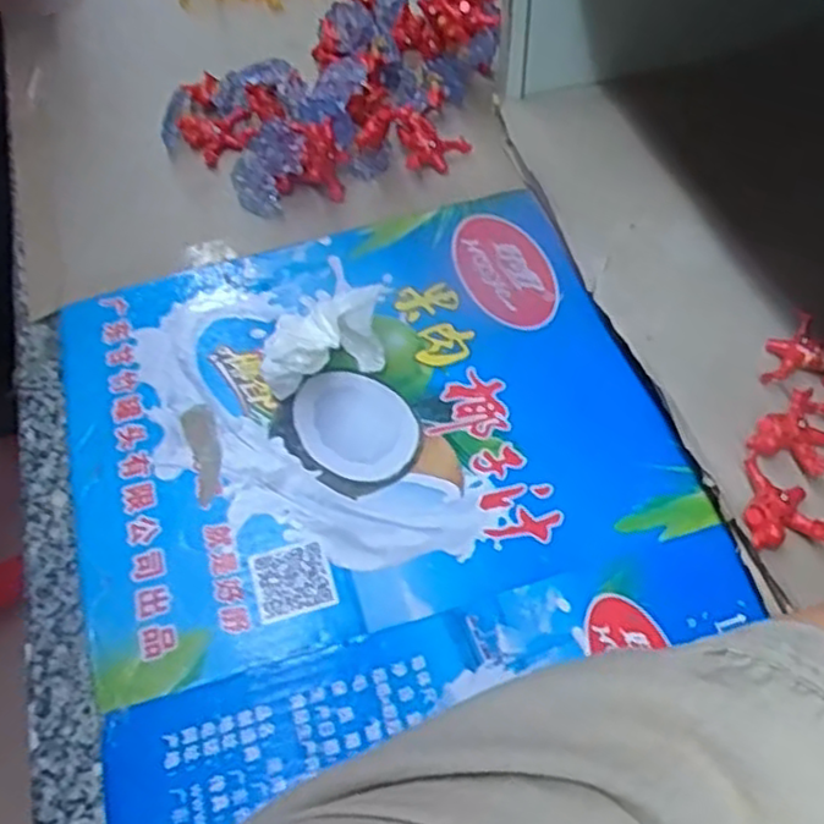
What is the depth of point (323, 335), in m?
0.420
